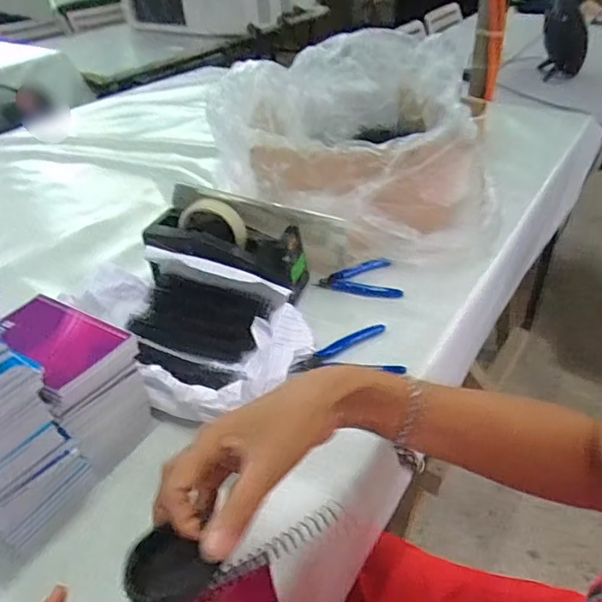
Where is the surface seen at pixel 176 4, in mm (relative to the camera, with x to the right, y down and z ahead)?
(-560, -1341, 2372)

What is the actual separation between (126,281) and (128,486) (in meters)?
0.263

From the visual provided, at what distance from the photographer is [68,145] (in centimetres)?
113.0

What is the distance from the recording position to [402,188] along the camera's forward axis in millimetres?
628

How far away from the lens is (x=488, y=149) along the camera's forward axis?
104.4 centimetres

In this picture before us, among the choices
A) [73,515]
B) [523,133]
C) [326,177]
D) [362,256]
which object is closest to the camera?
[73,515]

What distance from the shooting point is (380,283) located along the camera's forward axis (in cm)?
67.9

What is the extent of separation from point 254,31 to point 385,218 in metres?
2.154

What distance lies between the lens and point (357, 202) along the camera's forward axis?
63.9 centimetres

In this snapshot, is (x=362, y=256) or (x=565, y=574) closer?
(x=362, y=256)

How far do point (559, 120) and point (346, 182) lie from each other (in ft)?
2.925

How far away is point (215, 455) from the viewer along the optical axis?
1.104ft

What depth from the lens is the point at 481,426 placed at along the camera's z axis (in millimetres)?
362

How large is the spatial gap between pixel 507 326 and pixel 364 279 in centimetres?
82.4

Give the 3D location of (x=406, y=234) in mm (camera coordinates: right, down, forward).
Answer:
(139, -87, 674)

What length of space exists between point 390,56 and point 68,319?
0.602 m

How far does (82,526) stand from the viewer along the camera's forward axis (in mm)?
461

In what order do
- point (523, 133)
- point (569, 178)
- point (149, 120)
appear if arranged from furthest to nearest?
point (149, 120)
point (523, 133)
point (569, 178)

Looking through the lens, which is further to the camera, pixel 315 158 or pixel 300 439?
pixel 315 158

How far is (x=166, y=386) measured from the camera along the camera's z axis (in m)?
0.513

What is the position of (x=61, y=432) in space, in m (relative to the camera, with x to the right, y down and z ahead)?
(-0.198, 0.108, 0.442)

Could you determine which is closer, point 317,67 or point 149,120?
point 317,67

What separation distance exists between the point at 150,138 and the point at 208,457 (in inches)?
37.99
